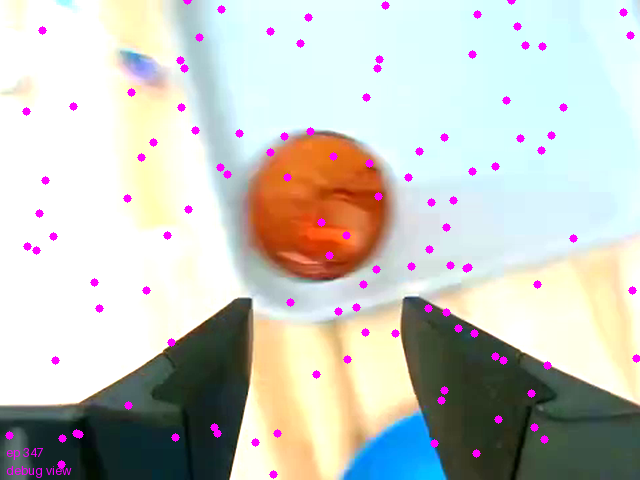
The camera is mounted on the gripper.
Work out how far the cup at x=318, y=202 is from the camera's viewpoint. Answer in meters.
Approximately 0.267 meters
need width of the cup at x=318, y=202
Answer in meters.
Approximately 0.088 meters
